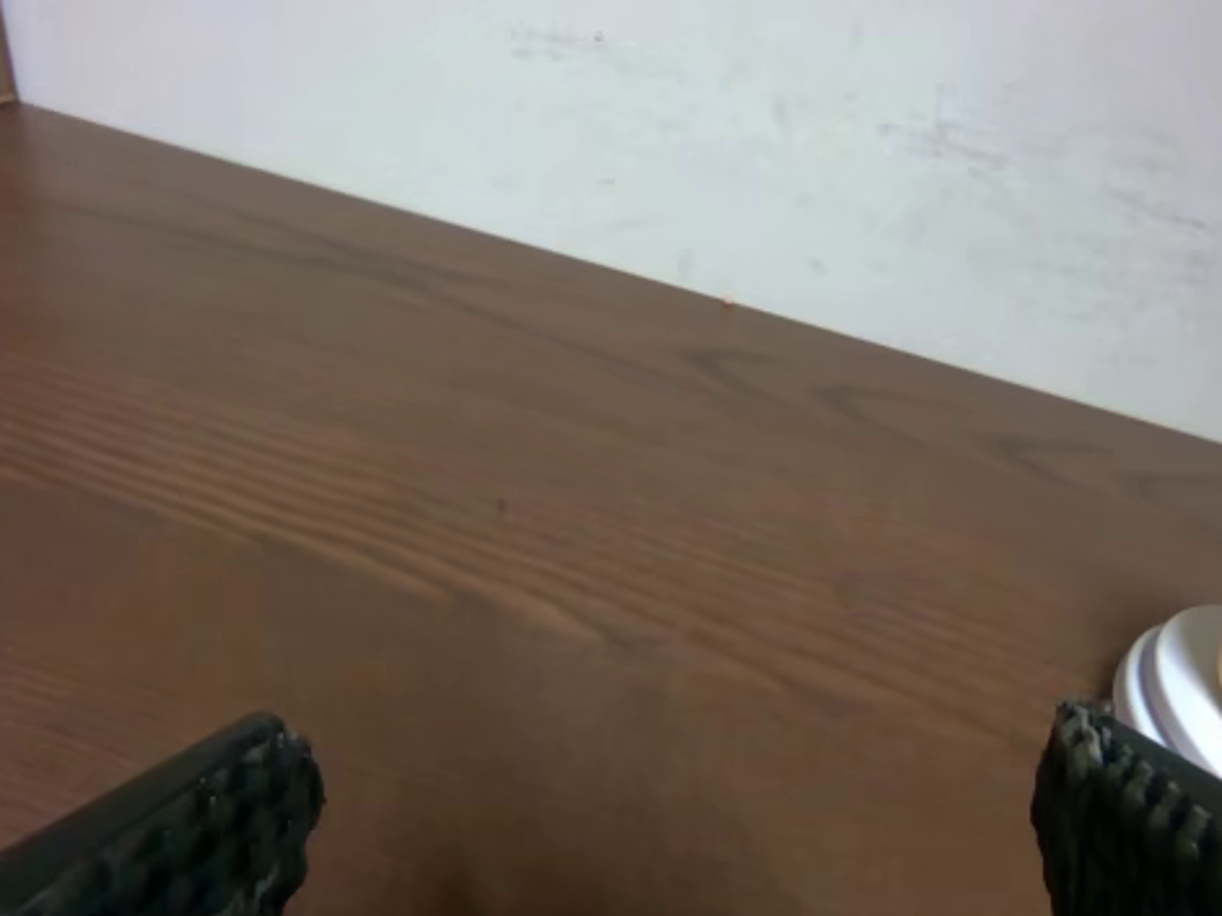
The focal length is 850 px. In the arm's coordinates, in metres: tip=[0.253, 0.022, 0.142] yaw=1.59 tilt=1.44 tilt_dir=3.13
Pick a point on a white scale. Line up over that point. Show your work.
White scale: pixel (1171, 699)
Where the gripper would land: below the picture
Error right in the picture ≈ 0.218 m
Error up in the picture ≈ 0.152 m
Picture right, in the arm's axes = (cos(yaw), sin(yaw)) = (cos(1.59), sin(1.59)) = (-0.019, 1.000)
Picture up, in the arm's axes = (-sin(yaw), cos(yaw)) = (-1.000, -0.019)
Move = error right · picture right + error up · picture up = 0.218 · (-0.019, 1.000) + 0.152 · (-1.000, -0.019) = (-0.156, 0.215) m
New position = tip + move = (0.253, 0.022) + (-0.156, 0.215) = (0.097, 0.237) m
Distance to move = √((-0.156)² + 0.215²) = 0.266 m
Lined up before the move (within 0.02 m)? 0.266 ≥ 0.02, so no
